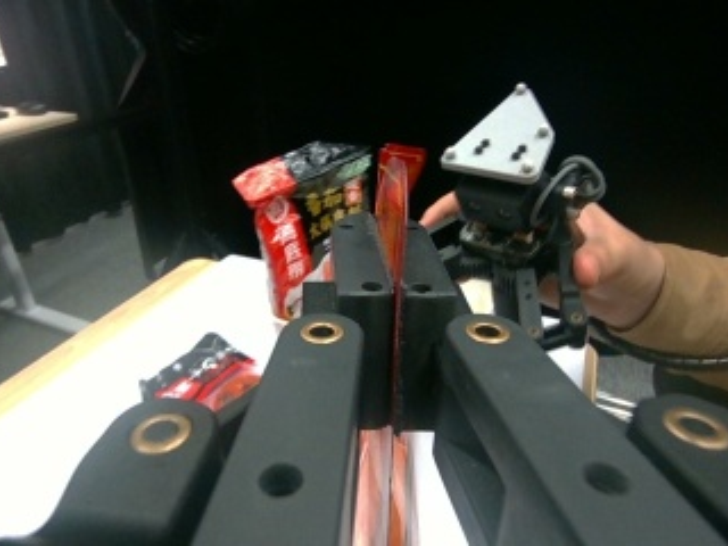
Question: Depth of the point at [426, 55] from the viewer? [centimeters]
Answer: 101.3 cm

Question: Depth of the point at [642, 23] from the viewer? [centimeters]
Answer: 81.8 cm

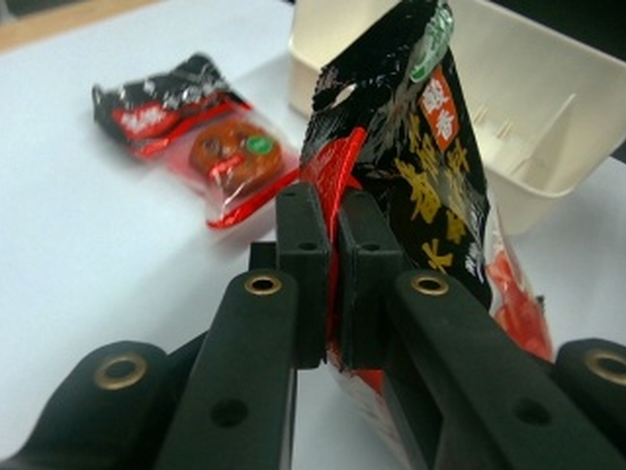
Question: Depth of the point at [51, 126] from the viewer? [centimeters]
Answer: 28.9 cm

Question: Depth of the point at [345, 149] from the viewer? [centimeters]
Answer: 11.0 cm

